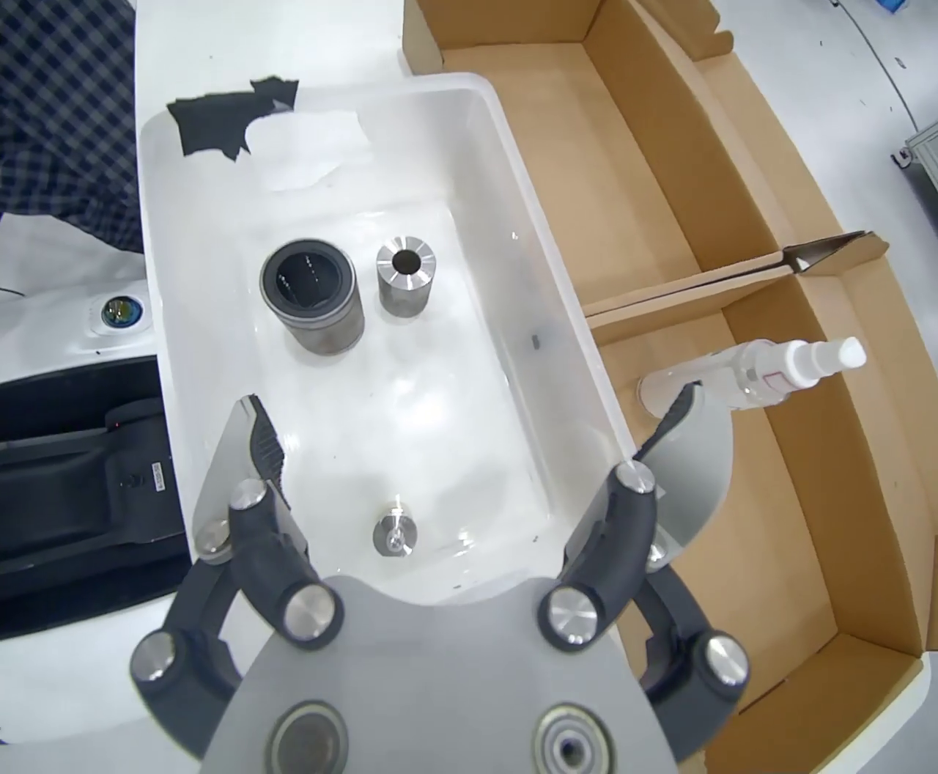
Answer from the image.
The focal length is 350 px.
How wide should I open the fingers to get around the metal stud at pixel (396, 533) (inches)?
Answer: 1.1 in
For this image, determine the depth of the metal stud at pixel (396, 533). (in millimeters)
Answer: 231 mm
